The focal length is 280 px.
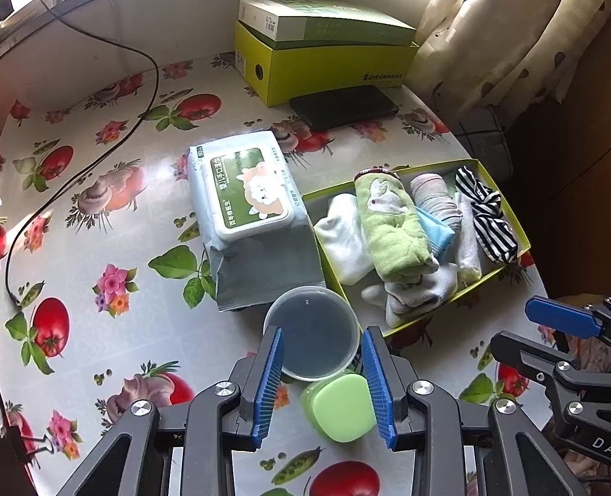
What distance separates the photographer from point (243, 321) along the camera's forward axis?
24.9cm

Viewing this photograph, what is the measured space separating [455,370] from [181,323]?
28.5 centimetres

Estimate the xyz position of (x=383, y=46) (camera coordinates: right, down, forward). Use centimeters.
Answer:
(11.6, -31.7, 34.5)

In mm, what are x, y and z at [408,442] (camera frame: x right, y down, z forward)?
(29, 55, 62)

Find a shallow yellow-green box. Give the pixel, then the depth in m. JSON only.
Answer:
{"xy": [374, 310], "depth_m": 0.254}

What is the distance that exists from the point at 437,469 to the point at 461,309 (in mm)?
281

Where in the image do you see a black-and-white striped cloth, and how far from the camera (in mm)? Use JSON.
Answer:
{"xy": [487, 216], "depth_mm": 287}

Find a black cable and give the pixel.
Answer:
(97,161)

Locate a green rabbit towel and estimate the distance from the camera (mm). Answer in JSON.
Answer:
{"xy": [391, 226], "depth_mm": 242}

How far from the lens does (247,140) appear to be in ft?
0.857

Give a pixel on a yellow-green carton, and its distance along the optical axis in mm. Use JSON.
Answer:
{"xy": [326, 60], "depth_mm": 337}

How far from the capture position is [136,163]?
307mm

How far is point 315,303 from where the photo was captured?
20.6 centimetres

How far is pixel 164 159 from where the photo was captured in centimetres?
31.4

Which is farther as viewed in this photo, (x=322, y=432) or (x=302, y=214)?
(x=302, y=214)

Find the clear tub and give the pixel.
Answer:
[310, 330]

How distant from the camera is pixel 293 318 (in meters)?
0.200

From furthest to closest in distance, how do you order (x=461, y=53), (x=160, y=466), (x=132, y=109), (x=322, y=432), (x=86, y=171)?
(x=461, y=53)
(x=132, y=109)
(x=86, y=171)
(x=322, y=432)
(x=160, y=466)

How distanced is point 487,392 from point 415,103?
0.471 m

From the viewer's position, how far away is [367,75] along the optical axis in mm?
398

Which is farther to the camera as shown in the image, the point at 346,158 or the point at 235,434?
the point at 346,158

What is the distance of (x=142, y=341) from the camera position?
0.226m

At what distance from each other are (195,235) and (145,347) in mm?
124
